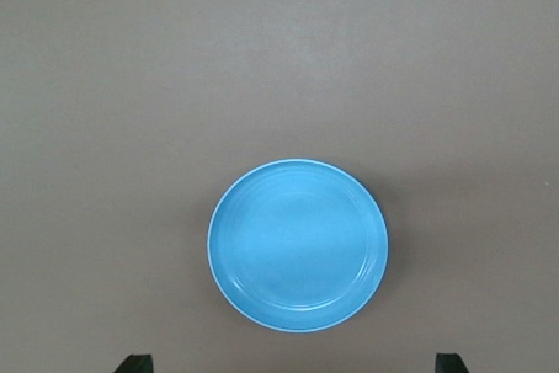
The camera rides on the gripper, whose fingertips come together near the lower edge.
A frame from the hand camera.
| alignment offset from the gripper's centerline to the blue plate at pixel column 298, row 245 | 0.02 m to the left; 0.04 m down |
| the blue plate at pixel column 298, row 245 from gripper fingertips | 0.38 m |
